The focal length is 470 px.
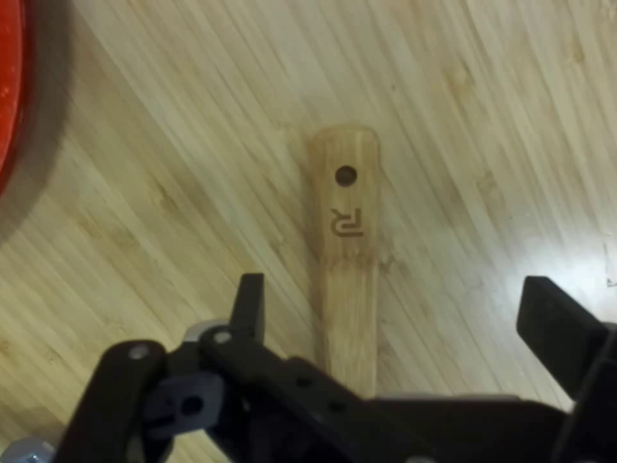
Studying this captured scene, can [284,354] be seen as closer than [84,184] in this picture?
No

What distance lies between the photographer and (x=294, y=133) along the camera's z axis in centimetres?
17.5

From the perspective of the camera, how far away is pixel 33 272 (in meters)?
0.203

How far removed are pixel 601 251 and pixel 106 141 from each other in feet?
0.657

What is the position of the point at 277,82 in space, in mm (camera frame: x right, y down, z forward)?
(-11, -53, 168)

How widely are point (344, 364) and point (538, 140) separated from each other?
4.72 inches

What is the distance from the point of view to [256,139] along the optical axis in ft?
0.580

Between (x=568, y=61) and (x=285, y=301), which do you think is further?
(x=285, y=301)

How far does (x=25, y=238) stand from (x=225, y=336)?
0.130m

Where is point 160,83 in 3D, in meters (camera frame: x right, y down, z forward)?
(-0.053, -0.053, 0.169)

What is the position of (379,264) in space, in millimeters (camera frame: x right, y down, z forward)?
(30, 14, 197)

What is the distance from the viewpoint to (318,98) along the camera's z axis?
170mm

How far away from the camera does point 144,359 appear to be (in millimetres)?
103

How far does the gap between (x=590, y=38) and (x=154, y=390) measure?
17.2cm

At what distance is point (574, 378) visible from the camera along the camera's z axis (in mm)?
130

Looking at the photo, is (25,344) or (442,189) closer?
(442,189)

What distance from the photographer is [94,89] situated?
17.1 cm

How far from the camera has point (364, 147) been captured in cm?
16.6

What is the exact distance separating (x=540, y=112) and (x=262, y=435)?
5.71 inches

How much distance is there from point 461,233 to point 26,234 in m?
0.179

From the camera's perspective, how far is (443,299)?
0.666 feet

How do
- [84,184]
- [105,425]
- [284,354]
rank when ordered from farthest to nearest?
[284,354] > [84,184] > [105,425]

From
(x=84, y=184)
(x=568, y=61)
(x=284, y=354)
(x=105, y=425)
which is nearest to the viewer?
(x=105, y=425)
